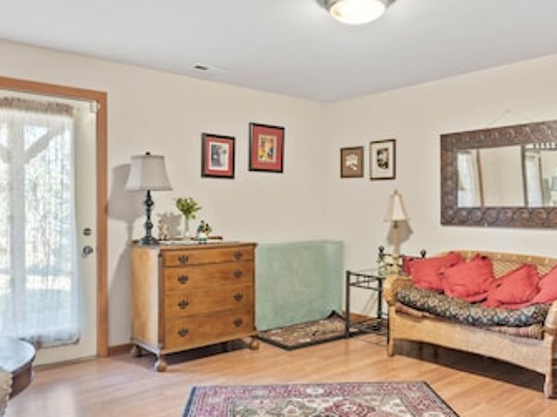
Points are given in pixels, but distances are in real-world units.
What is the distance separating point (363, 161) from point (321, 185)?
625mm

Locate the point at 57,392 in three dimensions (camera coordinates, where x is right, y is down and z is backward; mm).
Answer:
(-1424, 1193, -3294)

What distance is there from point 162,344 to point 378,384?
1582 mm

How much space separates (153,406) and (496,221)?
2.98m

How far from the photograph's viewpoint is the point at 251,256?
424 cm

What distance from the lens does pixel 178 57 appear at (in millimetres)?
3937

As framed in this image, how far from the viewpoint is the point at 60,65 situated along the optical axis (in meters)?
3.85

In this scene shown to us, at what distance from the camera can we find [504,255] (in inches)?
159

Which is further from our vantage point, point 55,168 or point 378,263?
point 378,263

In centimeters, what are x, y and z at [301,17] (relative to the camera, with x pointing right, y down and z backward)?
(15, -117, -304)

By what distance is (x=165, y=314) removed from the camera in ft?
12.3

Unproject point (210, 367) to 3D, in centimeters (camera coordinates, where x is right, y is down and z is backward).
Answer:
(-51, 120, -377)

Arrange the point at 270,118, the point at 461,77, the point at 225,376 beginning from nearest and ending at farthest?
the point at 225,376 < the point at 461,77 < the point at 270,118

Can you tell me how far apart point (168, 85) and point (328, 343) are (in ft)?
8.77

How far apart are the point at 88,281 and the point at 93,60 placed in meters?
1.75

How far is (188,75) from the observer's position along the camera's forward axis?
4501mm

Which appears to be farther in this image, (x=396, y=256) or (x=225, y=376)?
(x=396, y=256)

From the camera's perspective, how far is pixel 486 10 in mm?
2867

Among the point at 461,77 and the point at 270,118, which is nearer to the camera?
the point at 461,77

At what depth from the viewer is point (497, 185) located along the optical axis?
4084mm

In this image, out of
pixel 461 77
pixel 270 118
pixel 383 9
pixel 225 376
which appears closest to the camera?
pixel 383 9

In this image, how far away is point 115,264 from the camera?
13.6 feet

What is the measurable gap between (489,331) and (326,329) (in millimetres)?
1732
